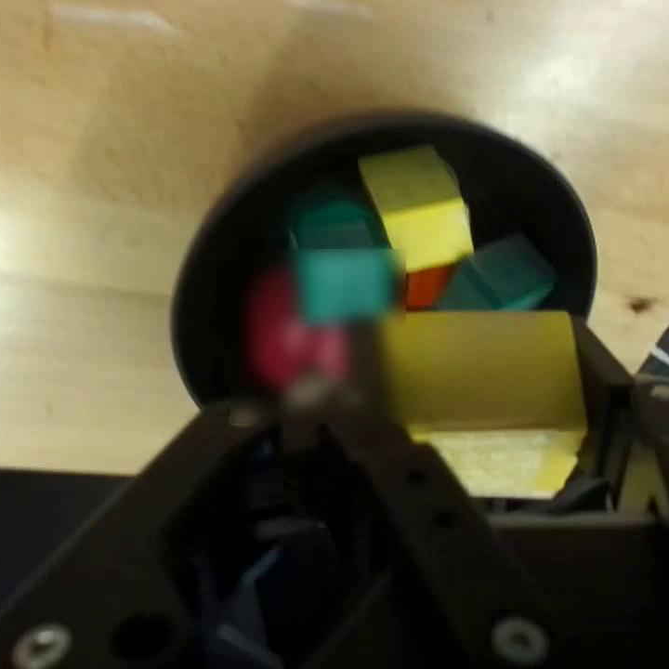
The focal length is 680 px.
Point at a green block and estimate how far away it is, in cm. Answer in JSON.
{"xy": [504, 280], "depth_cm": 28.8}
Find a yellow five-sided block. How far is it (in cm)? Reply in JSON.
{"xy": [409, 179], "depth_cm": 27.2}
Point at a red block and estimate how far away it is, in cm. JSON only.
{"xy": [429, 280], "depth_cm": 30.3}
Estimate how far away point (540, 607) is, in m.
0.070
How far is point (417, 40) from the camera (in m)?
0.271
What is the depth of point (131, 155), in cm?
27.6
